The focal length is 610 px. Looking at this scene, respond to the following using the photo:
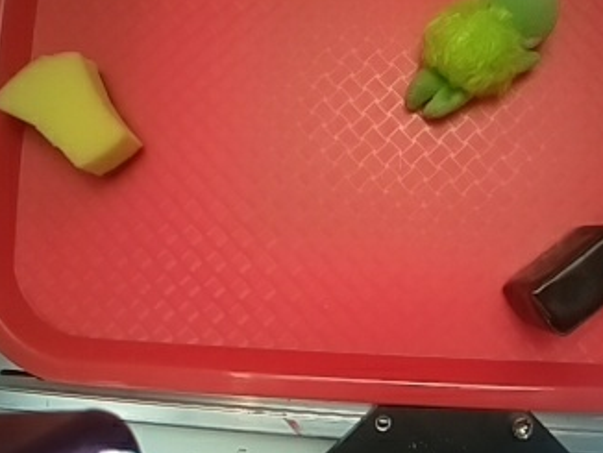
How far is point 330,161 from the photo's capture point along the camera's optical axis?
10.87 inches

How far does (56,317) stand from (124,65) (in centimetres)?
12.0

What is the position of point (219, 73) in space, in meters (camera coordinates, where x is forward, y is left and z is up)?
(0.285, 0.038, 0.070)

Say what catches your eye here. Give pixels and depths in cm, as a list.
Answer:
- black box [579, 276]: 21.8 cm

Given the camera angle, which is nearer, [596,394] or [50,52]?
[596,394]

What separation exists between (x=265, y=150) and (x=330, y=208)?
0.129ft

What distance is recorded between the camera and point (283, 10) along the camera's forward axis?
0.283 meters

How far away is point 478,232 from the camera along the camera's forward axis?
10.45 inches

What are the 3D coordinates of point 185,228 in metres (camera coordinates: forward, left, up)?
(0.282, 0.052, -0.001)

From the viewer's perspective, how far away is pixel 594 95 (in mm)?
264

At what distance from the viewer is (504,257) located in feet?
0.863

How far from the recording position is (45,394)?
290 millimetres

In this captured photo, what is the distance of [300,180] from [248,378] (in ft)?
0.293

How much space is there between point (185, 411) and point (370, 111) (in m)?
0.158

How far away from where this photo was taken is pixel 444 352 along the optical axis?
0.862 feet

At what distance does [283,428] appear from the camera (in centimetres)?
26.9
